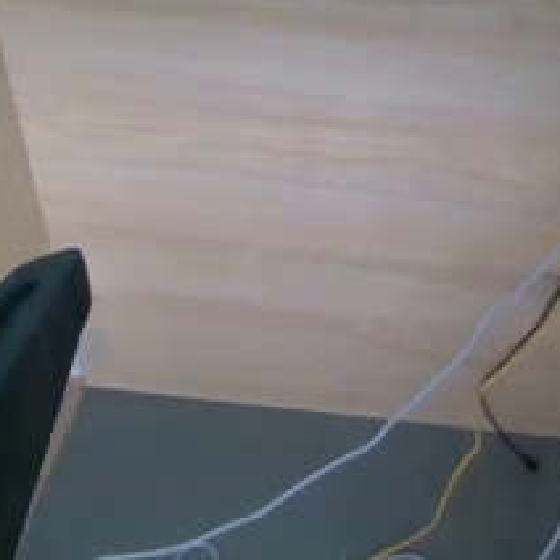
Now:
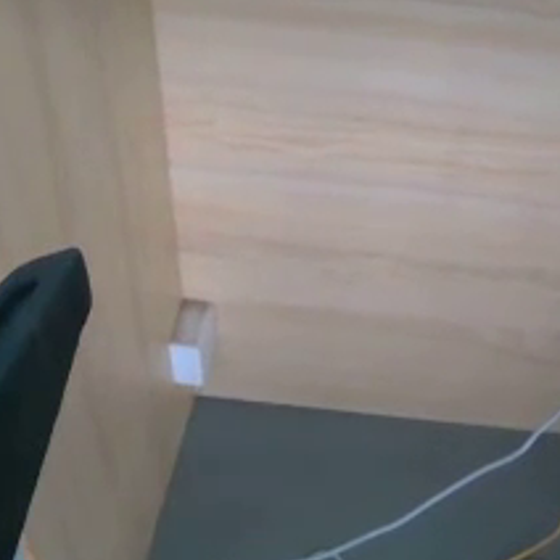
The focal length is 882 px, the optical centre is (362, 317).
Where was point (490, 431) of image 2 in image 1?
[367, 422]
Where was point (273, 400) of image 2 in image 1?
[163, 391]
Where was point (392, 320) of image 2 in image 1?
[266, 312]
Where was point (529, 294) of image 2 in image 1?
[397, 285]
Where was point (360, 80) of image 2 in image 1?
[198, 69]
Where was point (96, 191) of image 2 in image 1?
out of view
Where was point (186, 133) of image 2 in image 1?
[37, 123]
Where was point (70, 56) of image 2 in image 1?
out of view
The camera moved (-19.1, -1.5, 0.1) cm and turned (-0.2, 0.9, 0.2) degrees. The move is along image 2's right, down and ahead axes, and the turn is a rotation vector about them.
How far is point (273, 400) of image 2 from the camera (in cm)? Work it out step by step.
Same point in image 1: (163, 391)
Lens distortion: small
Without the rotation = (163, 391) rotated by (0.2, -0.9, -0.2) degrees = (149, 389)
Disparity in x = 149 − 273 = -124 px
Pixels from centre = 149 − 362 = -213 px
Depth = (focal length × move right − pixels from centre × move ahead) ÷ disparity = (882 × (-19.1) − (-213) × 0.1) ÷ (-124) = (-16846.2 − (-21.3)) ÷ (-124) = -16824.9 ÷ (-124) = 135.7 cm
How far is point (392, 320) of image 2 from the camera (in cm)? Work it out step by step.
Same point in image 1: (266, 312)
Lens distortion: small
Without the rotation = (266, 312) rotated by (0.2, -0.9, -0.2) degrees = (252, 309)
Disparity in x = 252 − 392 = -140 px
Pixels from centre = 252 − 362 = -110 px
Depth = (focal length × move right − pixels from centre × move ahead) ÷ disparity = (882 × (-19.1) − (-110) × 0.1) ÷ (-140) = (-16846.2 − (-11)) ÷ (-140) = -16835.2 ÷ (-140) = 120.3 cm
